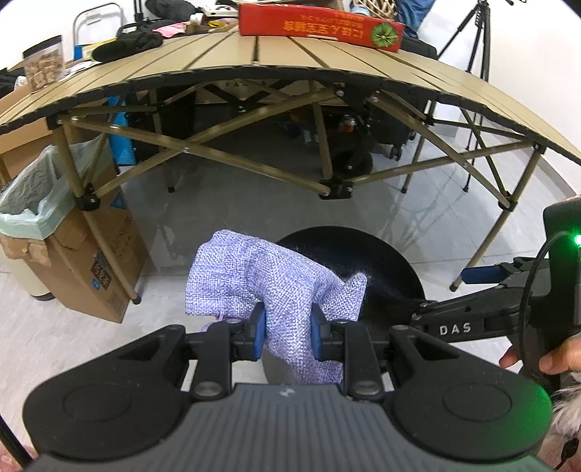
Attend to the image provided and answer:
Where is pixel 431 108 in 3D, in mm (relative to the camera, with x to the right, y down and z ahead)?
(435, -411, 676)

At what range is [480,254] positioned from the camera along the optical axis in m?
0.541

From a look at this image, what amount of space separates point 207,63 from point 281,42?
20.9 centimetres

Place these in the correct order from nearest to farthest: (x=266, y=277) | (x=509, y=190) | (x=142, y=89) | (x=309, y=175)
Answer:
(x=266, y=277) → (x=142, y=89) → (x=309, y=175) → (x=509, y=190)

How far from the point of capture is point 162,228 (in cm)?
73.8

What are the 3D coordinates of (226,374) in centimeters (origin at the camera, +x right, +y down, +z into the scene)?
(-1.7, 3.5, 6.6)

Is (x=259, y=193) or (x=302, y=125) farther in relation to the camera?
(x=302, y=125)

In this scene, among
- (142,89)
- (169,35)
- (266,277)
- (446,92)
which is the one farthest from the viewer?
(169,35)

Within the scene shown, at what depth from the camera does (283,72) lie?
7.40 inches

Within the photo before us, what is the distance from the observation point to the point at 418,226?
818mm

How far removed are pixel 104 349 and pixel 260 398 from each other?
62.5cm

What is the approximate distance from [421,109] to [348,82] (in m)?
0.939

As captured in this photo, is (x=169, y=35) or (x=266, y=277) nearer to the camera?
(x=266, y=277)

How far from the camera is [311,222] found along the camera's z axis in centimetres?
78.9

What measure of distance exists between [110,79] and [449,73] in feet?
1.756

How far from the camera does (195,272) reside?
0.159 m

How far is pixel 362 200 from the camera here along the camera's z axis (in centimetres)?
87.7

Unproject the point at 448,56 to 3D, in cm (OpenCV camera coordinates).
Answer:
(87.8, -103.1, 103.6)

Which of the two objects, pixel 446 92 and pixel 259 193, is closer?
pixel 446 92

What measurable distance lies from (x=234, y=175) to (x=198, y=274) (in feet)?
2.692

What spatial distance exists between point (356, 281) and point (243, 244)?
7.4 cm

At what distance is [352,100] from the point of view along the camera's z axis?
0.282 meters

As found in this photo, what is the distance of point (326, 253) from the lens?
413 mm
